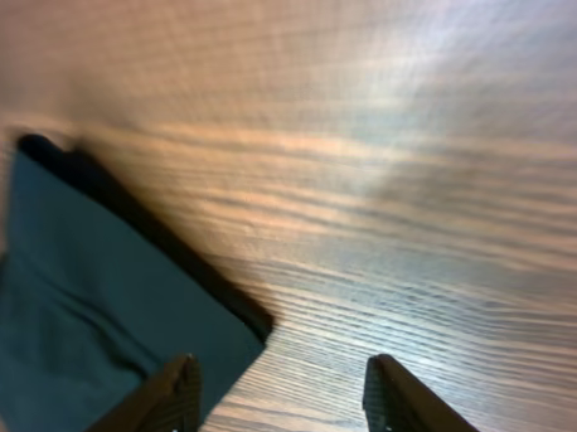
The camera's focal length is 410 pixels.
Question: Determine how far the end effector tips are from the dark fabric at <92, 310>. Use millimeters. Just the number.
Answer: 232

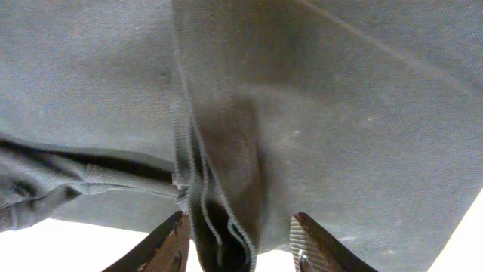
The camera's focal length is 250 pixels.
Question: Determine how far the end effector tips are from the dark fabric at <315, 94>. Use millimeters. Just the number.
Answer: 74

